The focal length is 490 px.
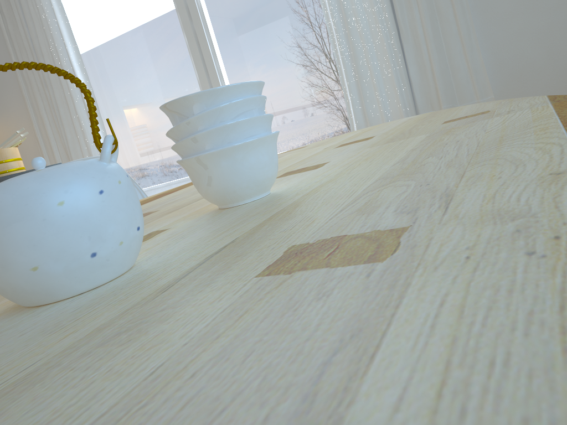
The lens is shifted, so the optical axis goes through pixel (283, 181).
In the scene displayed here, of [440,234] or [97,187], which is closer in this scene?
[440,234]

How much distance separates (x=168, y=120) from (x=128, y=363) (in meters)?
3.50

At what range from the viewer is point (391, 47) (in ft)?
8.56

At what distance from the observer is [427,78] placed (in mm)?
2584

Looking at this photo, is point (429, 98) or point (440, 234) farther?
point (429, 98)

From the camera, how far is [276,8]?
305 centimetres

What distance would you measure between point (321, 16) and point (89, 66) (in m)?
1.95

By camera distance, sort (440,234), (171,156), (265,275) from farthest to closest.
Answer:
(171,156)
(265,275)
(440,234)

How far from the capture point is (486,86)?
248 cm

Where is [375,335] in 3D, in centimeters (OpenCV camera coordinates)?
(4, 6, 19)

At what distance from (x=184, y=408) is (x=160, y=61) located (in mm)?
3572

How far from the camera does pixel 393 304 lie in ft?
0.71

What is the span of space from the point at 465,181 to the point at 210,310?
25 cm

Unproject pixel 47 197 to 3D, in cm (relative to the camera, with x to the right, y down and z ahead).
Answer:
(-19, 1, 38)

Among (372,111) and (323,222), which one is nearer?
(323,222)

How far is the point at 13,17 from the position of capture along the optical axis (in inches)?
151

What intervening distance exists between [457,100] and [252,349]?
2.56 metres

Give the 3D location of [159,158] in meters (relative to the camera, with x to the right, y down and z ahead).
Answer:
(-0.94, -0.18, 3.73)

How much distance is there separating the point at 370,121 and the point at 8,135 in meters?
3.27

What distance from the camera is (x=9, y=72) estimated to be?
13.4 ft

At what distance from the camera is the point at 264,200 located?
0.65 m

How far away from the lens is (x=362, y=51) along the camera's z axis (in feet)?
8.84

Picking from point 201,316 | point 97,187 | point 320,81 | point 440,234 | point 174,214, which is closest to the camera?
point 201,316
